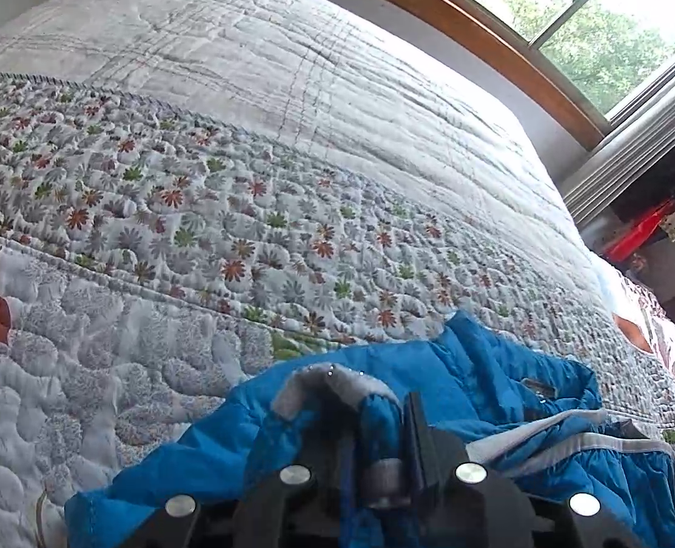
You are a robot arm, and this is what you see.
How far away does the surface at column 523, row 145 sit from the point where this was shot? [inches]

27.8 in.

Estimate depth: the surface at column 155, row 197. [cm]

20.7 cm.

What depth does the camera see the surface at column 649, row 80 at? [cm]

128.4 cm.

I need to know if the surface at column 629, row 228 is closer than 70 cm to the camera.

No.

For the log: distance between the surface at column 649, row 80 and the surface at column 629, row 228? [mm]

917 mm.

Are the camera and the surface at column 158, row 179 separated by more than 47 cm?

No.

